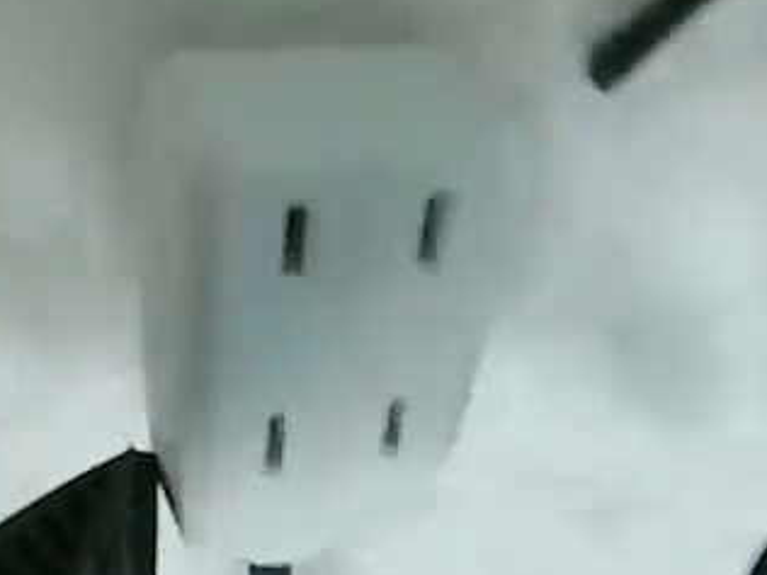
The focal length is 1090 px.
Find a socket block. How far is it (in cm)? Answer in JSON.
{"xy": [324, 306], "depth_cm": 10.4}
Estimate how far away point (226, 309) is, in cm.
10.3
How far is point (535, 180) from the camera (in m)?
0.111
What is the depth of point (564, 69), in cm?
10.4
